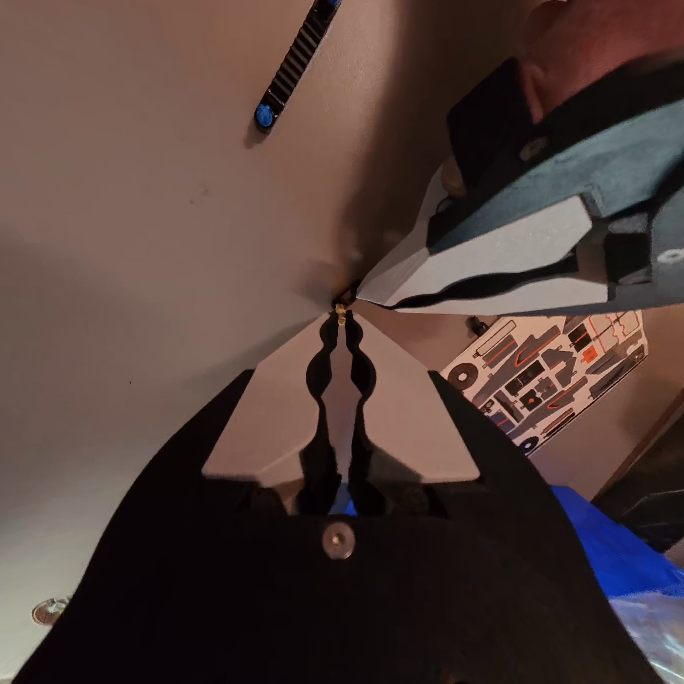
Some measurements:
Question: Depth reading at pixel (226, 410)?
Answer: Around 0.079 m

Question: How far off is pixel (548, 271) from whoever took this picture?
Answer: Around 0.101 m

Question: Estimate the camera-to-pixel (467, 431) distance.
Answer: Around 0.074 m

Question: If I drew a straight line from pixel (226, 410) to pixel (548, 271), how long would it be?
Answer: Around 0.115 m

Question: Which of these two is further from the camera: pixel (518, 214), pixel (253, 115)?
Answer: Pixel (253, 115)

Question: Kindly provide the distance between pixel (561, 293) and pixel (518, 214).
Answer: Around 0.050 m

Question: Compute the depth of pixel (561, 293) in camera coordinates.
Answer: Around 0.108 m

